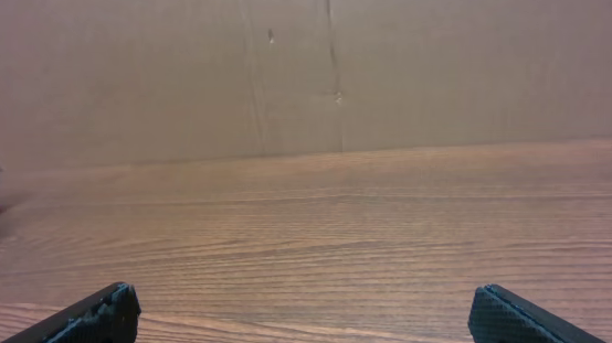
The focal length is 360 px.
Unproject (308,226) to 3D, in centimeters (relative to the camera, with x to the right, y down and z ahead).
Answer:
(0.3, 6.9, 45.1)

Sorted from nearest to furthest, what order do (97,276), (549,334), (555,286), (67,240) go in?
1. (549,334)
2. (555,286)
3. (97,276)
4. (67,240)

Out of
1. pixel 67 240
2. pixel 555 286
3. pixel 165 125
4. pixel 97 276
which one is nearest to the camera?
pixel 555 286

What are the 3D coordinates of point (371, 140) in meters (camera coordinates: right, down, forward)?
(0.115, -0.054, 0.628)

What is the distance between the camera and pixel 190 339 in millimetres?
320

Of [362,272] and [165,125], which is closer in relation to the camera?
[362,272]

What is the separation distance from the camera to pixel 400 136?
614 mm

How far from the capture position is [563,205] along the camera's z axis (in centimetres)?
41.0

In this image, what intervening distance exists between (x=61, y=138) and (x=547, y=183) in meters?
0.894

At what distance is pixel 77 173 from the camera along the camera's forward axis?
0.756m

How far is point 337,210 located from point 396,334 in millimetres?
203

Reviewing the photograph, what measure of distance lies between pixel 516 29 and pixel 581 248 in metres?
0.328

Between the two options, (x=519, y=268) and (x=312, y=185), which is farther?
(x=312, y=185)

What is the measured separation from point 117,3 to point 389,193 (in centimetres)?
55.0

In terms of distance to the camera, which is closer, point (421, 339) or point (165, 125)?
point (421, 339)

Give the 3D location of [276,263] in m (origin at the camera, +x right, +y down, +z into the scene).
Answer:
(-0.032, 0.102, 0.398)

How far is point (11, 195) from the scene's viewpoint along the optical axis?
69.6 centimetres

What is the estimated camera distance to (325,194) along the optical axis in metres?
0.517

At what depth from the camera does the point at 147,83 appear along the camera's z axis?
66.2cm

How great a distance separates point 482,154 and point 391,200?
186mm

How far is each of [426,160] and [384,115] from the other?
10.4cm

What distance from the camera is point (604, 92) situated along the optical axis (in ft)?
1.713

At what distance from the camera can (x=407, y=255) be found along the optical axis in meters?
0.377
